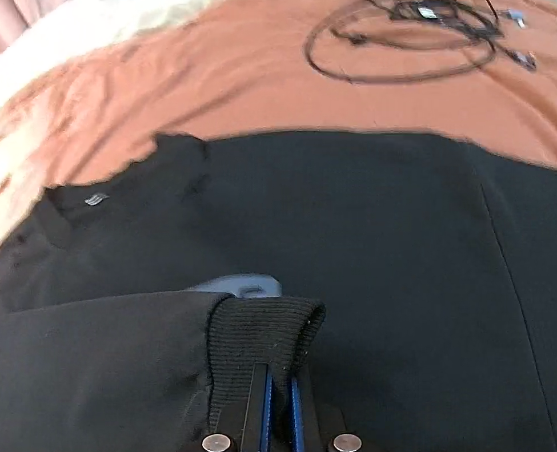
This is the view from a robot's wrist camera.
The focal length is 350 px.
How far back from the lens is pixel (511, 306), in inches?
5.9 inches.
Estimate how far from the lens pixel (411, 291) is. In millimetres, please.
167 millimetres.
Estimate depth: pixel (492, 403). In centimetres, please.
12.1 centimetres.
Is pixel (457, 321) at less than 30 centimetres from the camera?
Yep.
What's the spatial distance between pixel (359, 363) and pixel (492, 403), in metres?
0.066 metres.
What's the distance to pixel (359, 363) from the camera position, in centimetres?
14.9 centimetres.
